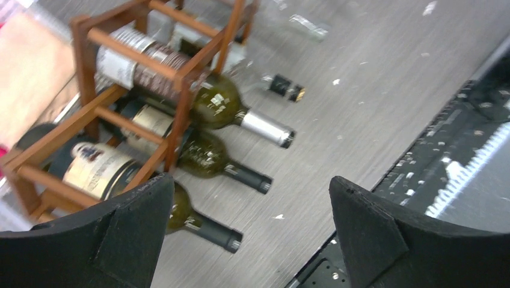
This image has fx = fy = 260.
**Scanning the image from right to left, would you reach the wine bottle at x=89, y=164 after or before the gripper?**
After.

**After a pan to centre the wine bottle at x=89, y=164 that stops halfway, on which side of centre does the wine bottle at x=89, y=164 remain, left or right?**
Left.

